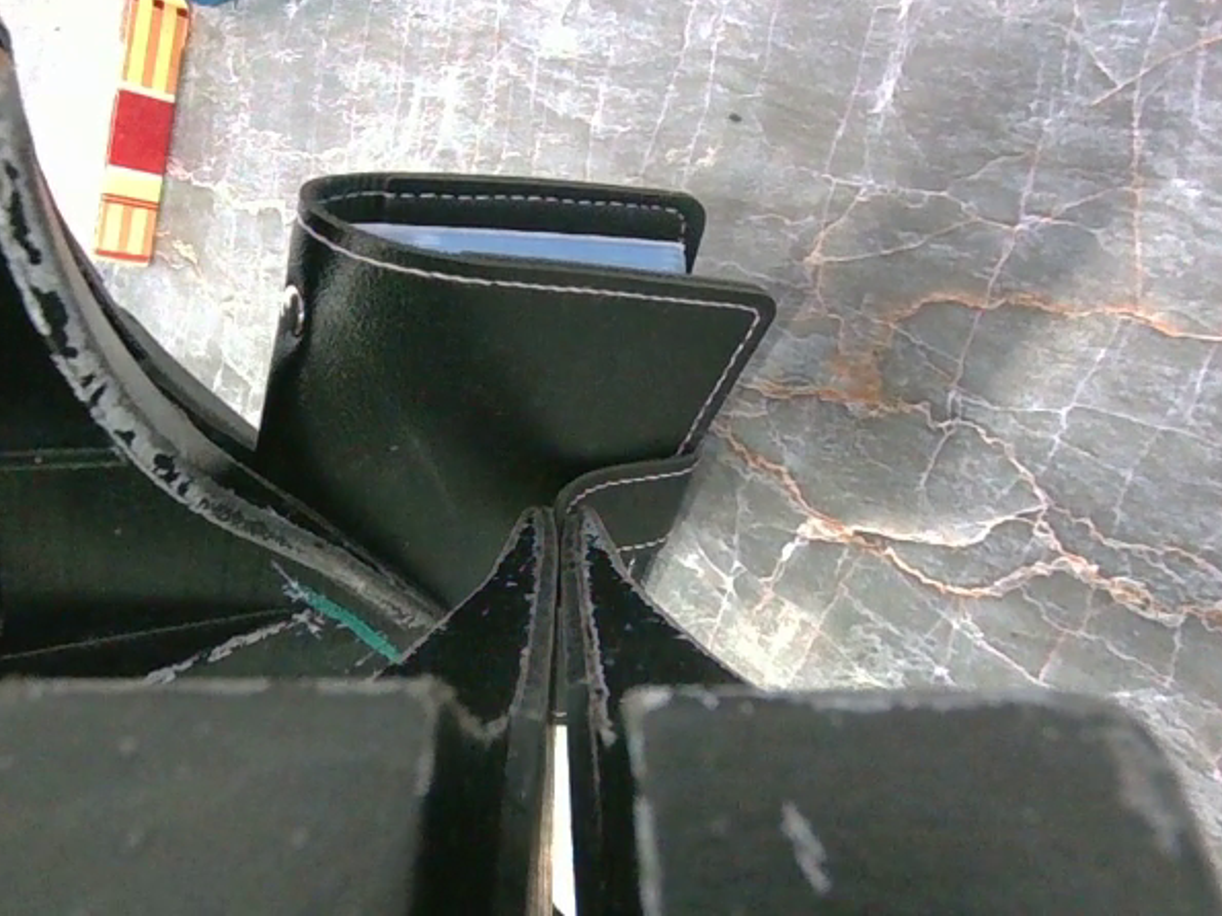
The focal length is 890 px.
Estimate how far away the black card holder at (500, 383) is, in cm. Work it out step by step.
Actual size ≈ 7.2 cm
Opposite edges: (276, 348), (709, 424)
Size in the image = sqrt((709 - 276)^2 + (424 - 348)^2) = 440 px
Depth = focal length * actual size / size in the image = 890 * 7.2 / 440 = 14.6 cm
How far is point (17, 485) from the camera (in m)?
0.104
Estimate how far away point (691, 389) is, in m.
0.148
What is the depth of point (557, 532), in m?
0.132
